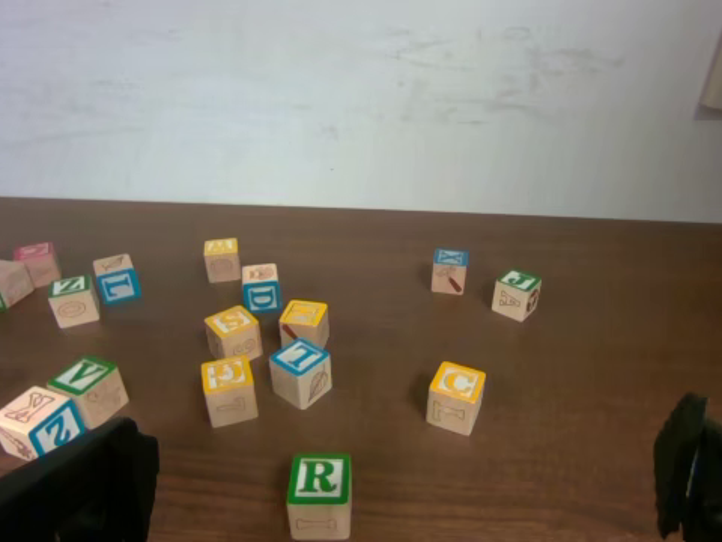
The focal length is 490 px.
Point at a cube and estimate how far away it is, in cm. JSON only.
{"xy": [456, 389], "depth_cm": 30.5}
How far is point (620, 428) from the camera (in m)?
0.320
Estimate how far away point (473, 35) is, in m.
0.524
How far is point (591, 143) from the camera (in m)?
0.575
